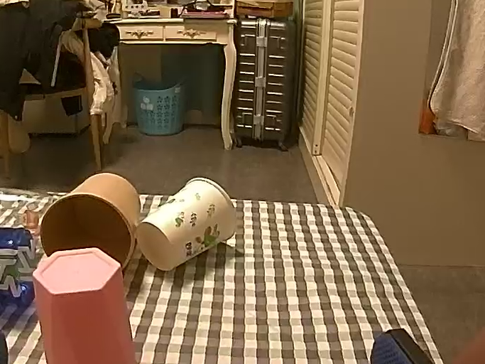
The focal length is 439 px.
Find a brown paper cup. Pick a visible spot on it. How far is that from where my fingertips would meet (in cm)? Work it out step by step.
Where the fingertips would meet: at (194, 323), depth ≈ 12.9 cm
Brown paper cup: at (92, 222), depth ≈ 44.0 cm
Ahead = object depth − fingertip depth = 44.0 − 12.9 = 31.1 cm
Right of the fingertips ≈ -10.2 cm
Down from the fingertips ≈ -1.6 cm
Total distance = √(ahead² + right² + down²) = √(31.1² + (-10.2)² + (-1.6)²) = 32.8 cm
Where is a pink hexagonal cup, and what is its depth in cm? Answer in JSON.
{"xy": [88, 329], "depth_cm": 23.8}
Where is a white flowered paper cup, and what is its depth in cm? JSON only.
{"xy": [188, 222], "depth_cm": 40.5}
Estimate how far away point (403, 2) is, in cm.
100.2
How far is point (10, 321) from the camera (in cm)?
34.2
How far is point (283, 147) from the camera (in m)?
2.398
